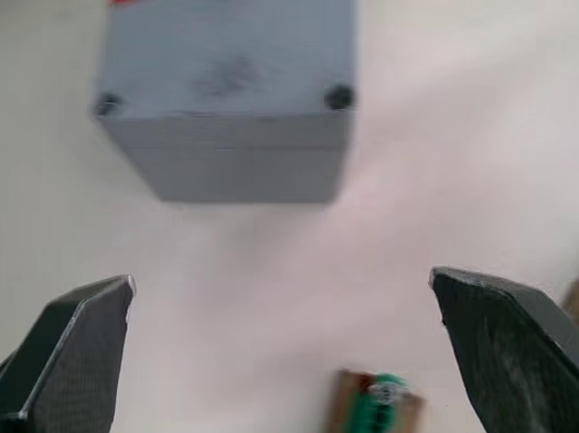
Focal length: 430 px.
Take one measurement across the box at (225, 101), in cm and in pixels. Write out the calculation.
Physical size ≈ 7.5 cm
Edge pixels: (95, 101), (354, 101)
Apparent size = 354 - 95 = 259 px
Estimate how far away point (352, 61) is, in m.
0.119
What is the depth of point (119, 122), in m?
0.127
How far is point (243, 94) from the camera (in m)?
0.121
